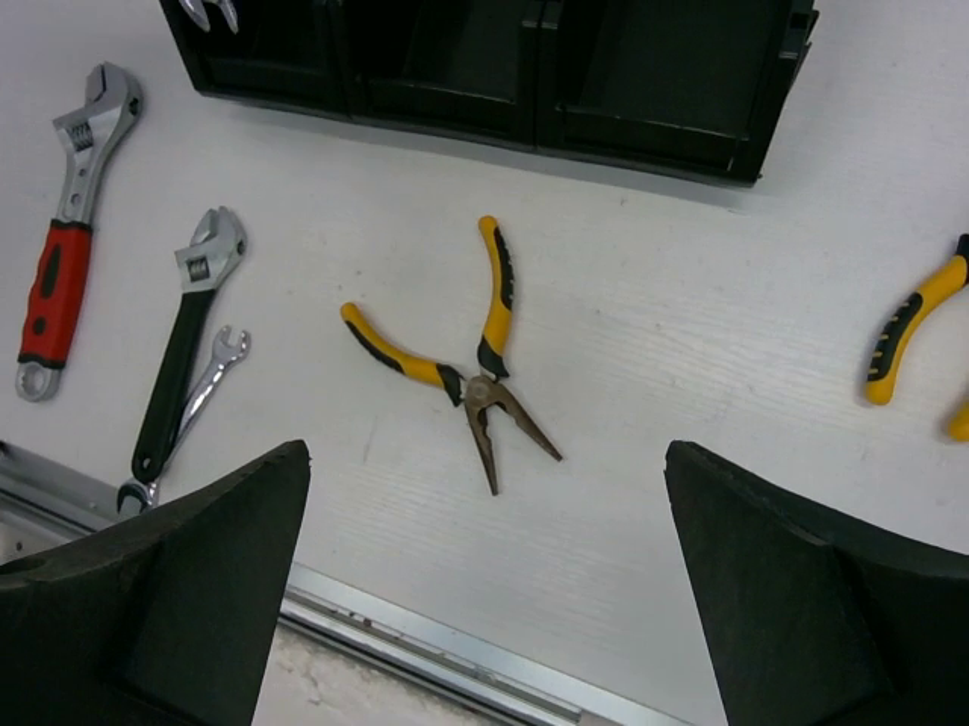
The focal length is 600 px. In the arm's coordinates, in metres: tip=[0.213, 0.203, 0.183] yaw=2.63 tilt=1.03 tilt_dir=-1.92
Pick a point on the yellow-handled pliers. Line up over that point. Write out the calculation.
Yellow-handled pliers: pixel (456, 380)
Where the gripper would land: (578, 463)
Offset right in the picture ≈ -0.067 m
Offset up in the picture ≈ 0.047 m
Picture right, in the arm's axes = (cos(yaw), sin(yaw)) = (cos(2.63), sin(2.63)) = (-0.872, 0.490)
Picture up, in the arm's axes = (-sin(yaw), cos(yaw)) = (-0.490, -0.872)
Move = offset right × picture right + offset up × picture up = -0.067 × (-0.872, 0.490) + 0.047 × (-0.490, -0.872) = (0.035, -0.074) m
Goal = tip + move = (0.213, 0.203) + (0.035, -0.074) = (0.248, 0.129) m
Length of the move = √(0.035² + (-0.074)²) = 0.082 m
Lined up already (within 0.02 m)? 0.082 ≥ 0.02, so no
